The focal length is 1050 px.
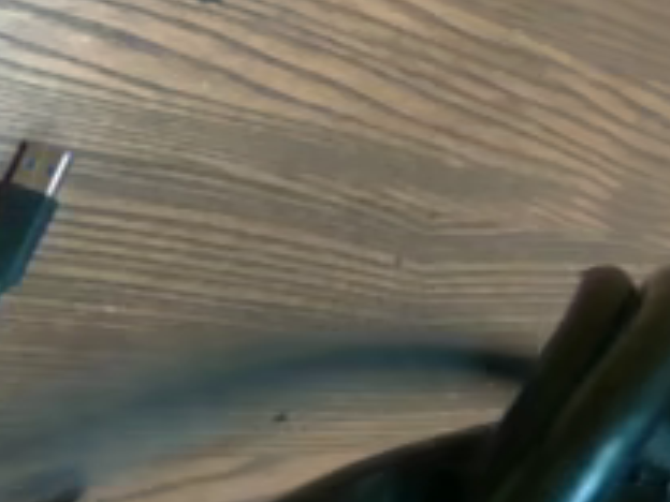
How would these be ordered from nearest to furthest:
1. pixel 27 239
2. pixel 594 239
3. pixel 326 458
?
pixel 27 239 → pixel 326 458 → pixel 594 239

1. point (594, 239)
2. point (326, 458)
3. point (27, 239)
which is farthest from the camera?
point (594, 239)

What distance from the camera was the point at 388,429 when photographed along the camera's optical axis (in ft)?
1.26

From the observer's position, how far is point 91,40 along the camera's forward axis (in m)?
0.29

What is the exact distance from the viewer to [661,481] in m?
0.10

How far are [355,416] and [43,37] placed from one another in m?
0.17

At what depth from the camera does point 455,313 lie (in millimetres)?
401

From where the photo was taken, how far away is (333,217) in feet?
1.16

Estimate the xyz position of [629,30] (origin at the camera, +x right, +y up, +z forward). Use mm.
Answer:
(125, 93, 446)

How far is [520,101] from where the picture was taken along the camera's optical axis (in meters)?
0.41

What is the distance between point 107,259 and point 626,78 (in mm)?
253

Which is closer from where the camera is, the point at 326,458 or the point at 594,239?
the point at 326,458

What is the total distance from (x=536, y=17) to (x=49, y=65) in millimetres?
202

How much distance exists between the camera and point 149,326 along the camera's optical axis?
31.2 cm

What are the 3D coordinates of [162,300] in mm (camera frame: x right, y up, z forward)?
(-51, -15, 314)

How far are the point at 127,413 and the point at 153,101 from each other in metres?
0.09

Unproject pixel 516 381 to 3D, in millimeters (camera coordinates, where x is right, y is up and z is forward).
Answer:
(75, -54, 430)

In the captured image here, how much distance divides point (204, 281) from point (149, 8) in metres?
0.08

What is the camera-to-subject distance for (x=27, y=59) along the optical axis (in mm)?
277

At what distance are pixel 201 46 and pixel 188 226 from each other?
0.05 metres

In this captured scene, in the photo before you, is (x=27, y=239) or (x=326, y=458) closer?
(x=27, y=239)

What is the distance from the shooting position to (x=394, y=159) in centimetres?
36.8
